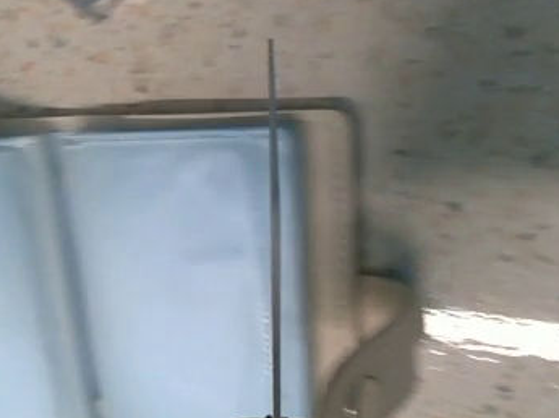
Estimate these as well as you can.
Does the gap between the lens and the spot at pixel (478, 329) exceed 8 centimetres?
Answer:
Yes.
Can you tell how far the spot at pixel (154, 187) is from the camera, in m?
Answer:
0.164 metres.
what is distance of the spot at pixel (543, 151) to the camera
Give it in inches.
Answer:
5.5 inches.
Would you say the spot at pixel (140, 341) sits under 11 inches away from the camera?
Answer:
Yes.
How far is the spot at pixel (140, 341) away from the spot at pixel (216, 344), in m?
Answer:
0.024 metres.
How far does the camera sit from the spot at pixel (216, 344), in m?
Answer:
0.170 metres.
